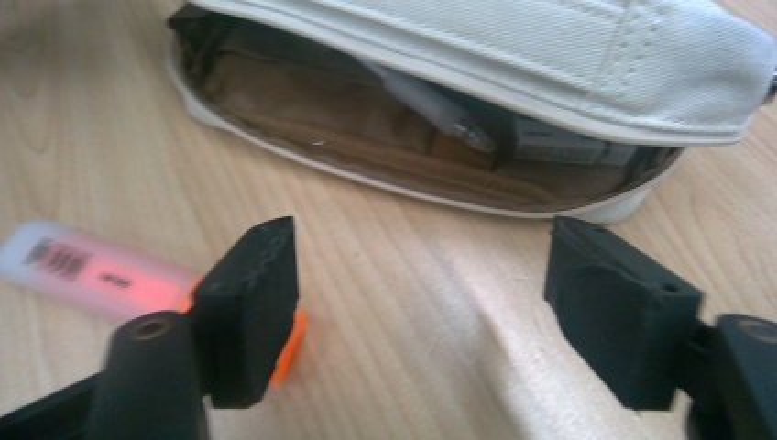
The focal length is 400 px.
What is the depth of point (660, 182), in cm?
16.3
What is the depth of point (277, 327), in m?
0.08
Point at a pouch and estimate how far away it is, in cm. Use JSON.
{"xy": [594, 85], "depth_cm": 11.2}
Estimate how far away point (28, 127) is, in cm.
19.0
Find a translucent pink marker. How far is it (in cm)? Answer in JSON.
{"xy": [57, 261], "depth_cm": 14.3}
